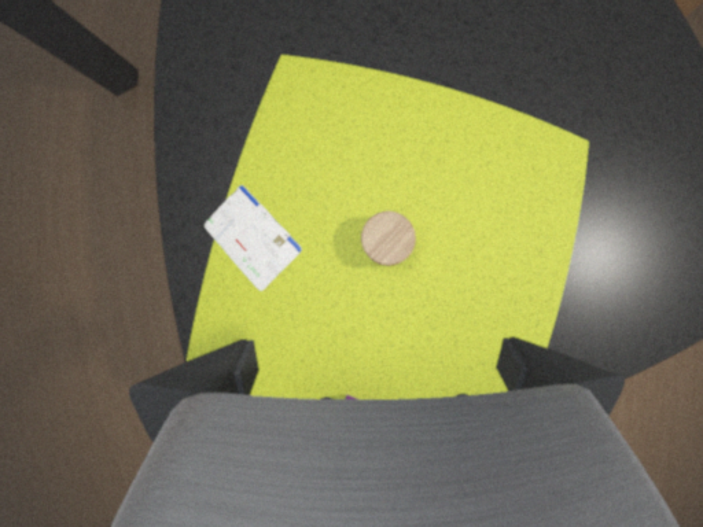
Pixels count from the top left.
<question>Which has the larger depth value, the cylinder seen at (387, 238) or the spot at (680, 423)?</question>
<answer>spot at (680, 423)</answer>
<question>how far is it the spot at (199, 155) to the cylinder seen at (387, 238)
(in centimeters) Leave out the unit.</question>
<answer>20.7</answer>
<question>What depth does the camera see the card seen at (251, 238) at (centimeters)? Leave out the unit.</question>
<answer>30.4</answer>
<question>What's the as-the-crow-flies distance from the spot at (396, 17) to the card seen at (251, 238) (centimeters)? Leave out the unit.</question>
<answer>27.4</answer>
